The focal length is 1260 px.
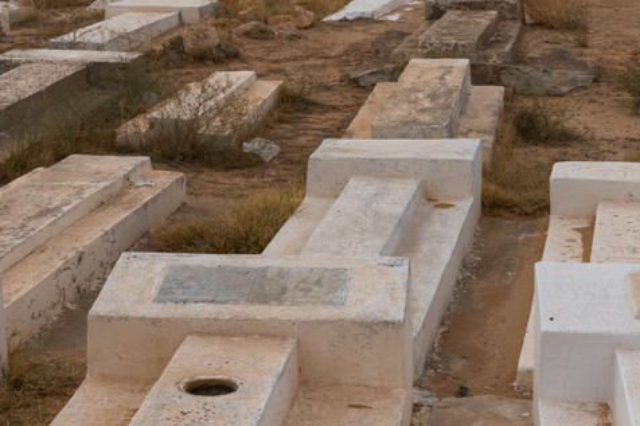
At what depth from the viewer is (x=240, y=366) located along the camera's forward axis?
406cm

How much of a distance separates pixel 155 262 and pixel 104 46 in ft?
23.0

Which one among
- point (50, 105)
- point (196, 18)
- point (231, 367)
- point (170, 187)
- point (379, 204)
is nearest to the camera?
point (231, 367)

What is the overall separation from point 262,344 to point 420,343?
1.14m

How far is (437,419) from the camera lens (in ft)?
15.8

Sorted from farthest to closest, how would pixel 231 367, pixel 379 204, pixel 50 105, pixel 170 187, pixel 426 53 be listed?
pixel 426 53 > pixel 50 105 > pixel 170 187 > pixel 379 204 > pixel 231 367

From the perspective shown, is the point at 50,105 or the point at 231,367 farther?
the point at 50,105

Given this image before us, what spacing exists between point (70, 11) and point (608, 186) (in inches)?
404

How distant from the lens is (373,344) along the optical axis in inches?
166

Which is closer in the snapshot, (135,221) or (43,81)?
(135,221)

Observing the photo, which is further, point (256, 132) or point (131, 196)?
point (256, 132)

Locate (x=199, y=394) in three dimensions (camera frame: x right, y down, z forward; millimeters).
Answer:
(-378, 569, 3956)

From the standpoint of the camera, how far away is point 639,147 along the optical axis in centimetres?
893

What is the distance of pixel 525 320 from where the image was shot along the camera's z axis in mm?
5861

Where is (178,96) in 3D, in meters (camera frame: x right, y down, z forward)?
(-1.08, -0.89, 9.54)

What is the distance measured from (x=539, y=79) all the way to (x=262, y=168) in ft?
10.4

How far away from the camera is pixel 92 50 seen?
1099 centimetres

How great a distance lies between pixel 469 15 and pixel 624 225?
22.7ft

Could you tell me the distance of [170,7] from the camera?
1387 centimetres

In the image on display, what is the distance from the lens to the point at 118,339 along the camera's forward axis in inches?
170

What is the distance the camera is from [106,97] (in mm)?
9665

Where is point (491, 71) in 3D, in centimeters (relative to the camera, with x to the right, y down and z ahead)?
(143, -118, 1060)

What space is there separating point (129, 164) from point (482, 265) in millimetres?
2346
